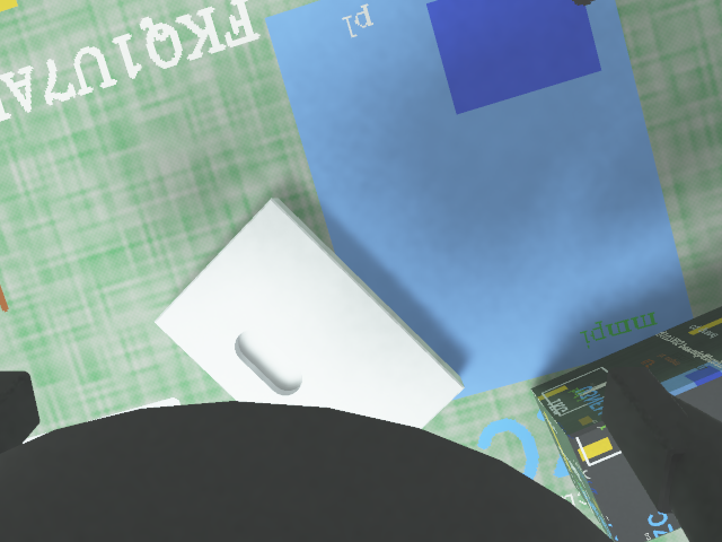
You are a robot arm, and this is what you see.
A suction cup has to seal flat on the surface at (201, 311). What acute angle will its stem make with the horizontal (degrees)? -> 90°
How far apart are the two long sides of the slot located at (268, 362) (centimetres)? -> 1 centimeter
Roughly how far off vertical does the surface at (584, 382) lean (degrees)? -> 0°
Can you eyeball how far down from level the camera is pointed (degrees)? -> 83°
